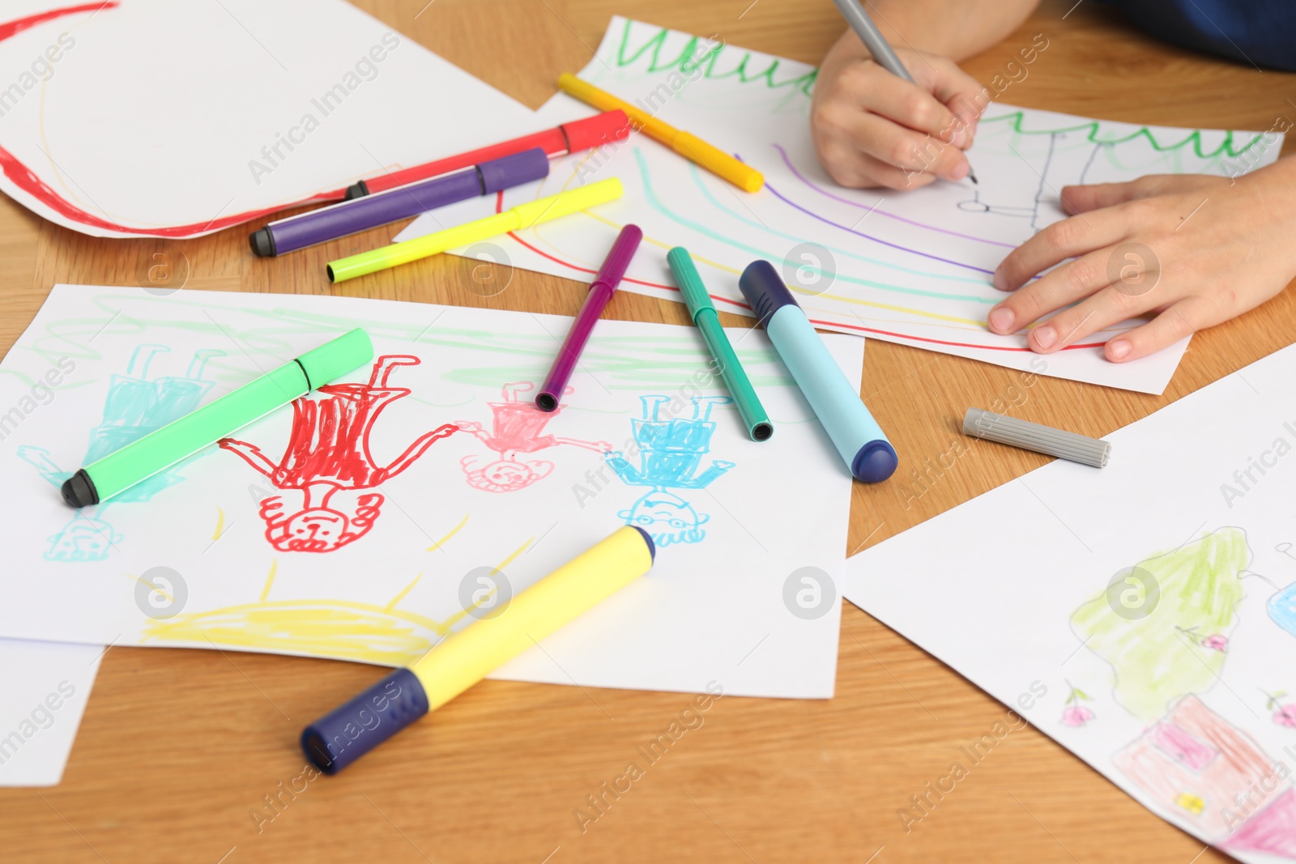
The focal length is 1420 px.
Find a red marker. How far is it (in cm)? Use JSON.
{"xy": [541, 140], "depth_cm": 62.2}
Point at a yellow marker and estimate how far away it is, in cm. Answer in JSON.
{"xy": [476, 649], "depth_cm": 42.5}
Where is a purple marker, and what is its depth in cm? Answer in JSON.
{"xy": [398, 202], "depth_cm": 58.4}
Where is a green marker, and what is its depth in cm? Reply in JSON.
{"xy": [217, 419], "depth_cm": 48.6}
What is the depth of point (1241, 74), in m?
0.684
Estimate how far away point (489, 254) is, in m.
0.578
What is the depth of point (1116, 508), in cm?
48.0
